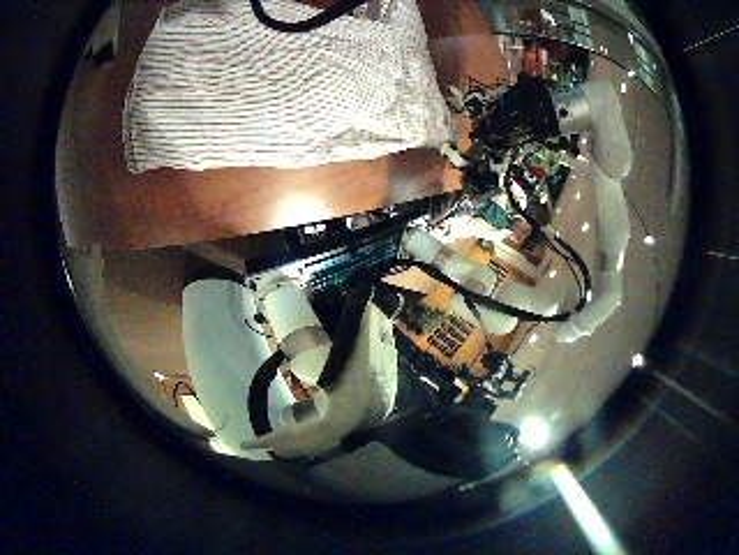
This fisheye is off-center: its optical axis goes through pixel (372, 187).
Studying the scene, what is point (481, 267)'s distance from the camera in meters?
0.436

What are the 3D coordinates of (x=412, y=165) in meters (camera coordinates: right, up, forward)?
(0.087, 0.048, 0.373)

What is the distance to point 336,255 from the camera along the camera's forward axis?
1.351 ft

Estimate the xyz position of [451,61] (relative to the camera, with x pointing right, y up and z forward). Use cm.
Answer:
(18.4, 29.3, 32.7)

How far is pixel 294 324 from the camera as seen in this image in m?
0.240

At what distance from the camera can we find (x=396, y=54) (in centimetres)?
20.7

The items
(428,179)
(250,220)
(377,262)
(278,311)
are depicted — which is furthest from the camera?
(377,262)

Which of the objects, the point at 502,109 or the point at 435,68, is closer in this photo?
the point at 502,109

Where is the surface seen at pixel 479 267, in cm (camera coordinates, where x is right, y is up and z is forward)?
(31.6, -23.6, 43.8)

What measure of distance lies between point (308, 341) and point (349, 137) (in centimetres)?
33.4

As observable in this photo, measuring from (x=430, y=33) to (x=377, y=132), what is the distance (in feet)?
0.830

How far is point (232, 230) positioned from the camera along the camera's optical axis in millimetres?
188

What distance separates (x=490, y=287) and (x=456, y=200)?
29.79 inches

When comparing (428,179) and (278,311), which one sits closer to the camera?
(278,311)

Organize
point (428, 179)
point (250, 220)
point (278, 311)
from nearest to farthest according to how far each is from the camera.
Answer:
point (250, 220)
point (278, 311)
point (428, 179)

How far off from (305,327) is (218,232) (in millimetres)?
220

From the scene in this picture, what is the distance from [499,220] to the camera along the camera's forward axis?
3.619 ft

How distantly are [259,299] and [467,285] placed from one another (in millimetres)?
522

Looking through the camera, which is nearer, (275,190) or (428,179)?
(275,190)

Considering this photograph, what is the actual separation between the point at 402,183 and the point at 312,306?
1.397 ft

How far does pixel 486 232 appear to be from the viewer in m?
1.130

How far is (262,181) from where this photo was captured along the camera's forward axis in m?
0.196

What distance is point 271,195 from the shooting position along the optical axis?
0.687 feet
